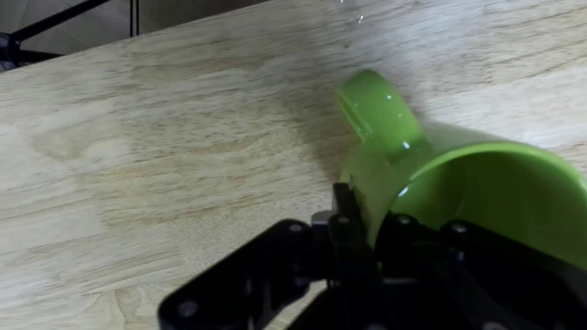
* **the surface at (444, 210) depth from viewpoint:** 21.9 cm
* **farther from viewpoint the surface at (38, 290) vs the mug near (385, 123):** the surface at (38, 290)
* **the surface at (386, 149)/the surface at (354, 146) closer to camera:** the surface at (386, 149)
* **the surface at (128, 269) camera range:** 28.3 cm
